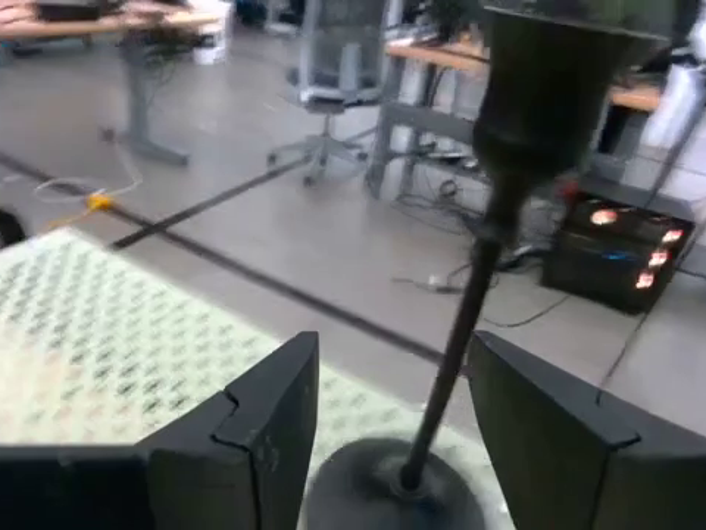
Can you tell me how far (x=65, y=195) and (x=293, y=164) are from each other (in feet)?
4.167

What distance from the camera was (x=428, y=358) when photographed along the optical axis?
1.683 metres

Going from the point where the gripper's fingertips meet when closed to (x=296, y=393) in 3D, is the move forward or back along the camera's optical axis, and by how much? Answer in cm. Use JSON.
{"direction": "back", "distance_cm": 2.9}

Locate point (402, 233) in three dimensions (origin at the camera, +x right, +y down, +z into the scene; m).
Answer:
(0.246, -0.159, 2.419)

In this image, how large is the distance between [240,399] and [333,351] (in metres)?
1.604

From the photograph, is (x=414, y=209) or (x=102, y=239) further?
(x=414, y=209)

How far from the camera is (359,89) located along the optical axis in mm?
2573

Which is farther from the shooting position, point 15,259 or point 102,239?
point 102,239

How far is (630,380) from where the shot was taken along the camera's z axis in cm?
171.7

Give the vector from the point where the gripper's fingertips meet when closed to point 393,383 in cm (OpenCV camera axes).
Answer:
(12.2, 36.6, 144.7)

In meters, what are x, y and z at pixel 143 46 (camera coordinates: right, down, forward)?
(-1.108, -1.154, 2.496)

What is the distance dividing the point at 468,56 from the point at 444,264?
0.937 metres

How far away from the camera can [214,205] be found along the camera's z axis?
2.408m

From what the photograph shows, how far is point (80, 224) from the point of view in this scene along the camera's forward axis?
2.096m

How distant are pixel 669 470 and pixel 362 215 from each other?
249.6 centimetres

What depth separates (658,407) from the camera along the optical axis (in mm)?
1626

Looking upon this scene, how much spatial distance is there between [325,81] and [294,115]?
1.288 metres

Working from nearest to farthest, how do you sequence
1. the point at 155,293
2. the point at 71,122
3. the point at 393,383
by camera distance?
the point at 155,293 < the point at 393,383 < the point at 71,122

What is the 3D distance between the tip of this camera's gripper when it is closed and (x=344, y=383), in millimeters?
125

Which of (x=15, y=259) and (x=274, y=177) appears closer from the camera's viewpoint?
(x=15, y=259)

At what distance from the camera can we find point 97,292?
255mm

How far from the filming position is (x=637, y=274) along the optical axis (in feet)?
6.719

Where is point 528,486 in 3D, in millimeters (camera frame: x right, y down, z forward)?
(29, 36, 78)

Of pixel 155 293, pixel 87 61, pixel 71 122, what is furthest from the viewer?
pixel 87 61

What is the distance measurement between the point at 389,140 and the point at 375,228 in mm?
502

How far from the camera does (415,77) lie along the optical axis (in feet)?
8.136

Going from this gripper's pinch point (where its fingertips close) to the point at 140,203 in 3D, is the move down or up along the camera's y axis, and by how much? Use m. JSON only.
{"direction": "up", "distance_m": 0.317}
